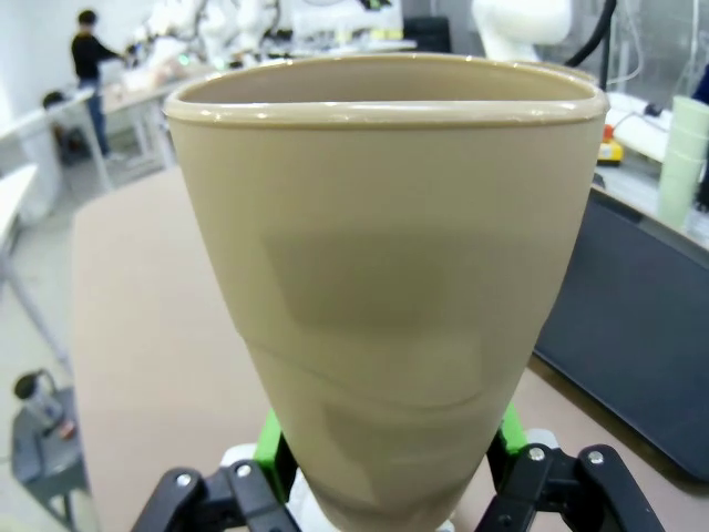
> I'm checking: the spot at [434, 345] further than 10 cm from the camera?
no
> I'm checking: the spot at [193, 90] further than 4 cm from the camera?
yes
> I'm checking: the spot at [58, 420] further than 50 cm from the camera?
yes
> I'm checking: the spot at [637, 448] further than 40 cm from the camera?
no
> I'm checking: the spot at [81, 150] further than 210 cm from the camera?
yes
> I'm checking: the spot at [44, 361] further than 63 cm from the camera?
yes
